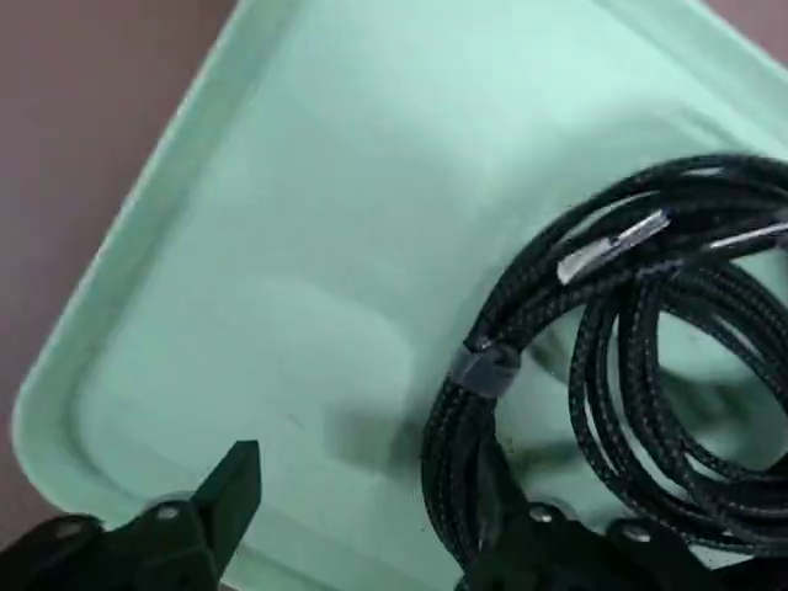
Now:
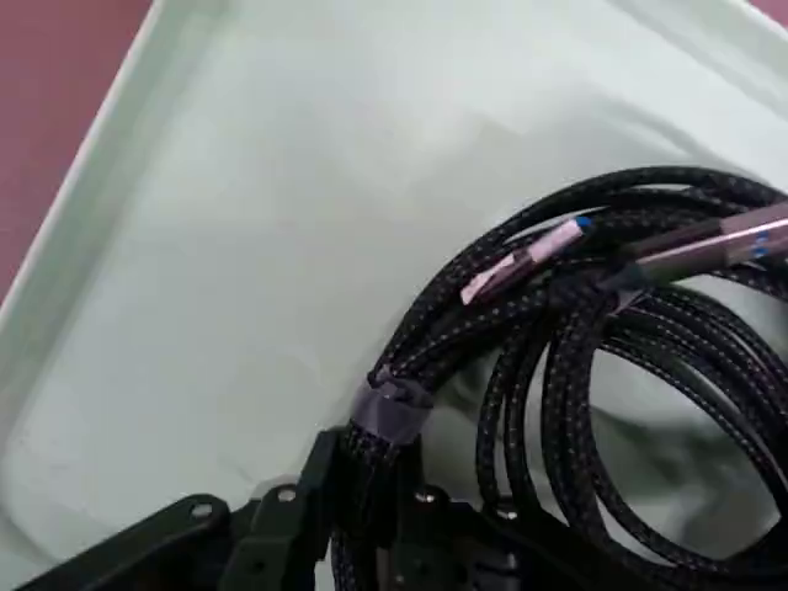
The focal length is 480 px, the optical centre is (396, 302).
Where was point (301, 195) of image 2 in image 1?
[351, 171]
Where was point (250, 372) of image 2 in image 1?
[301, 326]
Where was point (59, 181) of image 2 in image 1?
[138, 151]
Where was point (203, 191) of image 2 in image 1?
[266, 165]
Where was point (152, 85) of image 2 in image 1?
[226, 70]
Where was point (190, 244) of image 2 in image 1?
[253, 211]
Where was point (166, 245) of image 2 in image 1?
[232, 211]
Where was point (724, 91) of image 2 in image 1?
[708, 98]
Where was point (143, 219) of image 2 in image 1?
[212, 188]
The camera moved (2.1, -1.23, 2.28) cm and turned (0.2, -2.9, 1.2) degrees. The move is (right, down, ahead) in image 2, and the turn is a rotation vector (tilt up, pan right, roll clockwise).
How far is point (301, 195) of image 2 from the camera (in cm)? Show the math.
Same point in image 1: (351, 171)
Lens distortion: small
Corrected for the turn = (351, 171) rotated by (-0.2, 2.9, -1.2) degrees = (373, 174)
Parallax in x = 373 - 301 = 72 px
Pixels from centre = 373 - 396 = -23 px
Depth = (focal length * move right - pixels from centre * move ahead) / parallax = (480 * 2.1 - (-23) * 2.28) / 72 = (1008 - (-52.44)) / 72 = 1060.44 / 72 = 14.7 cm
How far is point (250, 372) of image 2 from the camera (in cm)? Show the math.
Same point in image 1: (301, 326)
Lens distortion: small
Corrected for the turn = (301, 326) rotated by (-0.2, 2.9, -1.2) degrees = (327, 329)
Parallax in x = 327 - 250 = 77 px
Pixels from centre = 327 - 396 = -69 px
Depth = (focal length * move right - pixels from centre * move ahead) / parallax = (480 * 2.1 - (-69) * 2.28) / 77 = (1008 - (-157.32)) / 77 = 1165.32 / 77 = 15.1 cm
